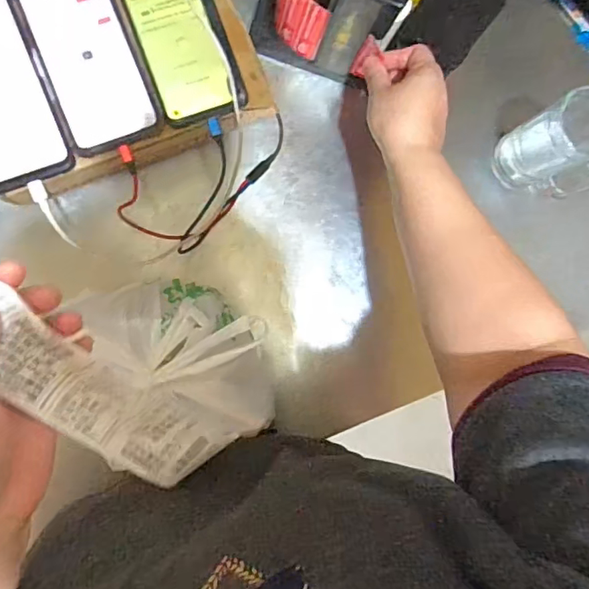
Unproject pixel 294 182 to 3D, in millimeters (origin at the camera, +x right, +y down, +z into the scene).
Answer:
(0, -120, 566)

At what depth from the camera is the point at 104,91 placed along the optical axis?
1.455 ft

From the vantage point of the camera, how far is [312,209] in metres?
0.567

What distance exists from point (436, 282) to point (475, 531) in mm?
205

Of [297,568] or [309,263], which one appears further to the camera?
[309,263]

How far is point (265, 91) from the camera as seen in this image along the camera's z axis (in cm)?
49.5

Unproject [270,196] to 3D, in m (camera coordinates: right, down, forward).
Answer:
(-0.026, -0.105, 0.560)

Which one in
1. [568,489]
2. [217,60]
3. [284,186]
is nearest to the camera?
[568,489]

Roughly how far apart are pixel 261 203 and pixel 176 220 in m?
0.092

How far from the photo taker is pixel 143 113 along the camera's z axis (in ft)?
1.466

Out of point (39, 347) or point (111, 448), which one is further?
point (111, 448)

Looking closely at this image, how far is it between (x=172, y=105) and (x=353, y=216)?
0.717 feet

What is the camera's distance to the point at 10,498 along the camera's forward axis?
0.276 meters

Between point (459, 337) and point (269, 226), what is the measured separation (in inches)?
9.78

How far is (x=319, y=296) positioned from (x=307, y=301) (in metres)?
0.014

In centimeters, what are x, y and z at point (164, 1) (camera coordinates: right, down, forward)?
(-11.2, -25.3, 45.1)

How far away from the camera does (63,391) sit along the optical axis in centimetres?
31.2

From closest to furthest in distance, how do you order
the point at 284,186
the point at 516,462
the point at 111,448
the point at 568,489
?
the point at 568,489 < the point at 516,462 < the point at 111,448 < the point at 284,186

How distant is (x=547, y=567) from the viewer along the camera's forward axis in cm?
21.1

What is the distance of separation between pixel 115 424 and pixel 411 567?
19.6cm

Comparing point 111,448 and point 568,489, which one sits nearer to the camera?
point 568,489

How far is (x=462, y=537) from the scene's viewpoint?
0.243m

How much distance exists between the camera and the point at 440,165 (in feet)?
1.442
